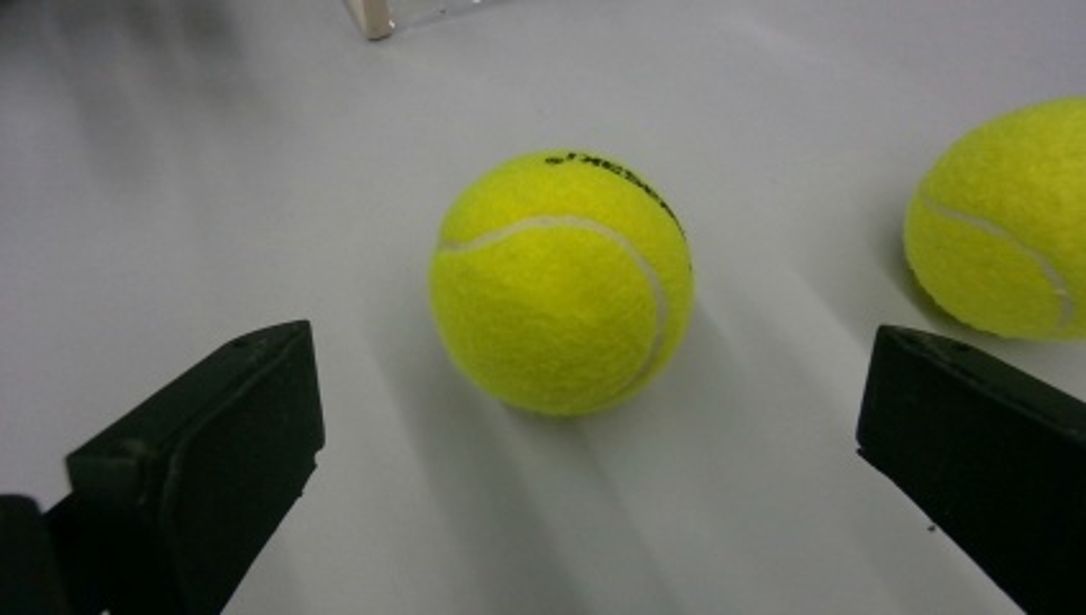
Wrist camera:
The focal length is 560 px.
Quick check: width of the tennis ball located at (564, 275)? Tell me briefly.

The real width of the tennis ball located at (564, 275) is roughly 6.0 centimetres.

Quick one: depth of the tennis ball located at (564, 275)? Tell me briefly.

The distance between the lens and the tennis ball located at (564, 275) is 11.2 centimetres.

